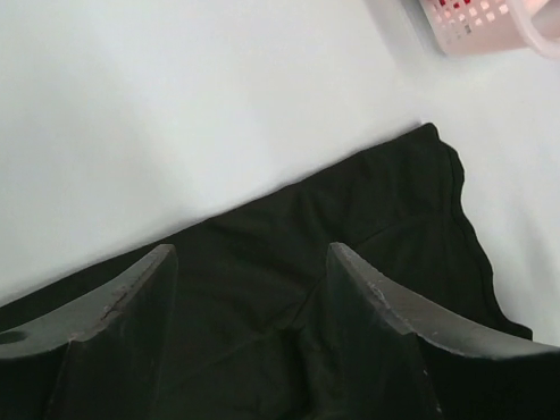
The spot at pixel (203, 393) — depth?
29.3 cm

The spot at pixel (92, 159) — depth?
27.4 cm

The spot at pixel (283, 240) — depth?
32.4 cm

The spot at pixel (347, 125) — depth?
36.6 cm

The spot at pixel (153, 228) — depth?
28.9 cm

